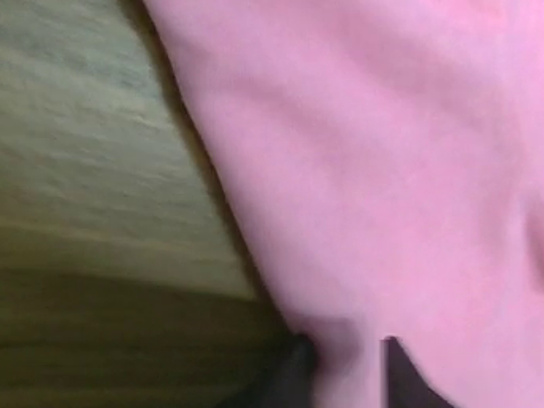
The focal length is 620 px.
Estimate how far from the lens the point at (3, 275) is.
11.2 cm
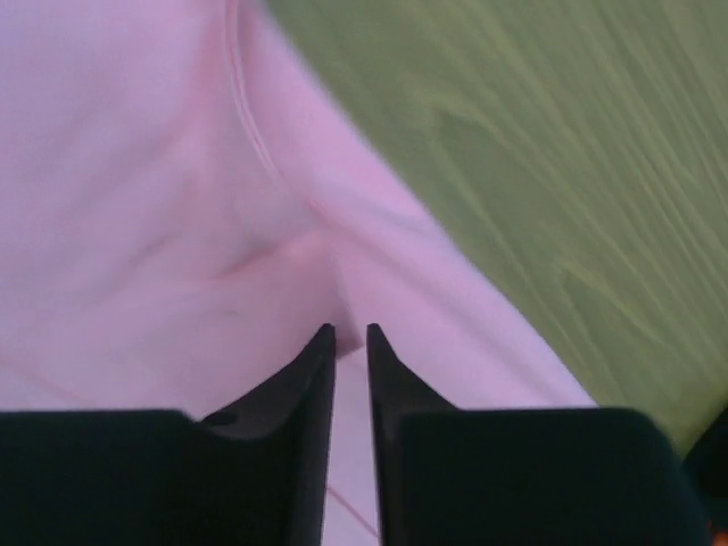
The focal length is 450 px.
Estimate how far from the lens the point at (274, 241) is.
18.4 cm
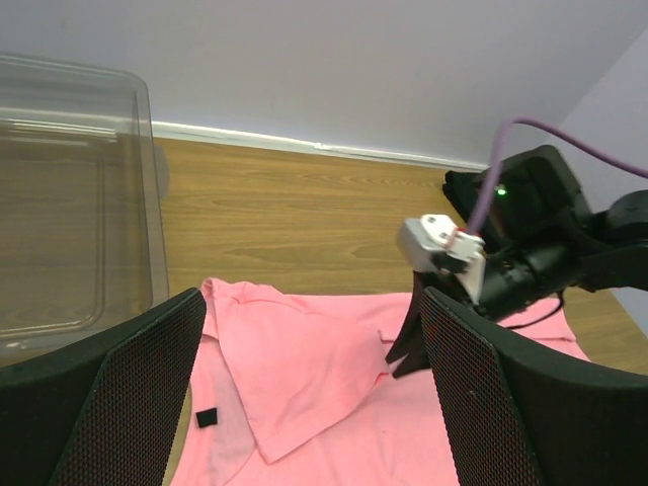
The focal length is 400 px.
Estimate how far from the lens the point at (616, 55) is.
80.2 cm
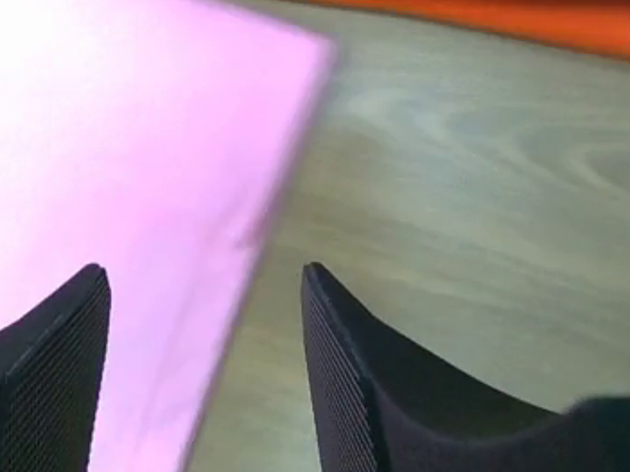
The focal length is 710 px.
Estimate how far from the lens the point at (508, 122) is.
25.0 cm
